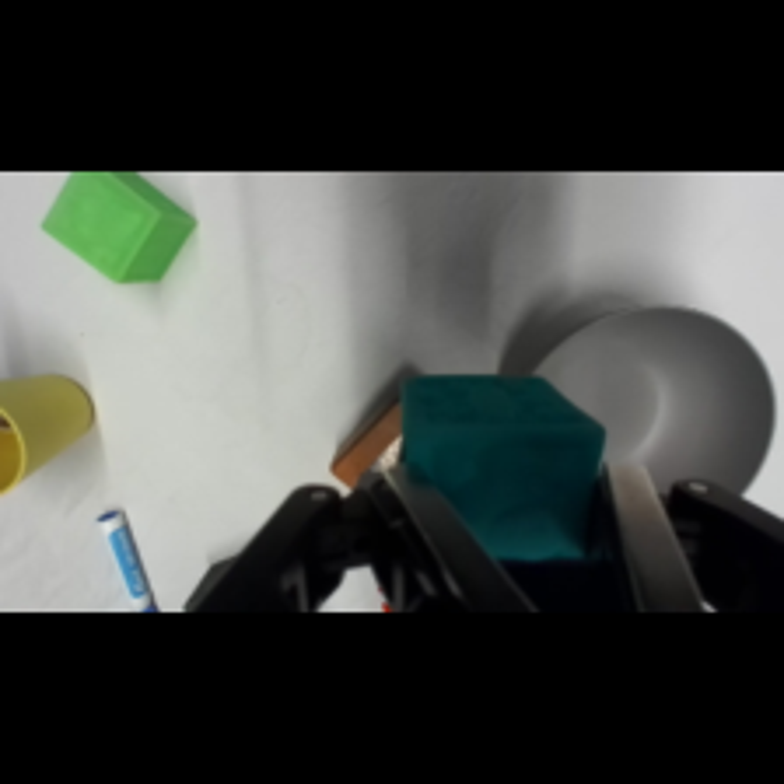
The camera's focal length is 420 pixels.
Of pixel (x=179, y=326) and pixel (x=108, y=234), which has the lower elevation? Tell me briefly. The one that's lower is pixel (x=179, y=326).
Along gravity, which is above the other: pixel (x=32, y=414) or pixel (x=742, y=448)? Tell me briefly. Of pixel (x=32, y=414) and pixel (x=742, y=448), pixel (x=32, y=414) is higher.
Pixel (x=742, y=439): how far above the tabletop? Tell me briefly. Measured up from the tabletop, pixel (x=742, y=439) is at 0.040m.
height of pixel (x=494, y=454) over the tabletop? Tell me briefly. Pixel (x=494, y=454) is 0.228m above the tabletop.
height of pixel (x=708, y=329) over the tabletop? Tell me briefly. Pixel (x=708, y=329) is 0.047m above the tabletop.
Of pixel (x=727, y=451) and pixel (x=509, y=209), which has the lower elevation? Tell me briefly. Of pixel (x=727, y=451) and pixel (x=509, y=209), pixel (x=509, y=209) is lower.
